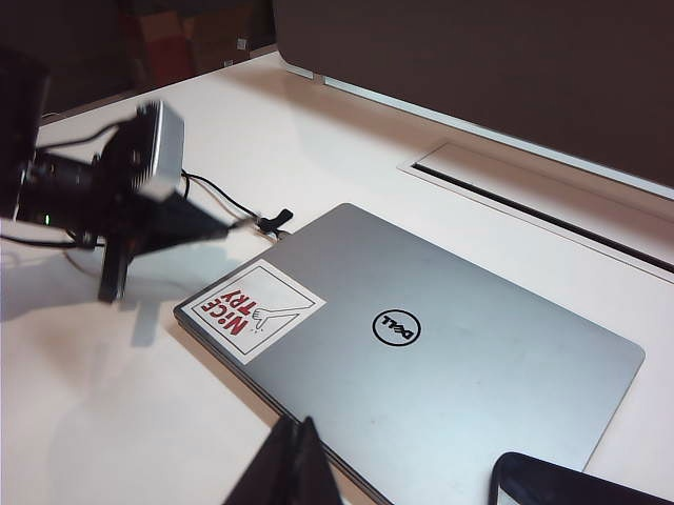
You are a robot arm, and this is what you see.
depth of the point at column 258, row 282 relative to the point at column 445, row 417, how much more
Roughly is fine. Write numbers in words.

four inches

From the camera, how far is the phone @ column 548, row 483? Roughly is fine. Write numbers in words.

eleven inches

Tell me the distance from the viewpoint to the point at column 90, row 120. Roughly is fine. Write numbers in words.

thirty inches

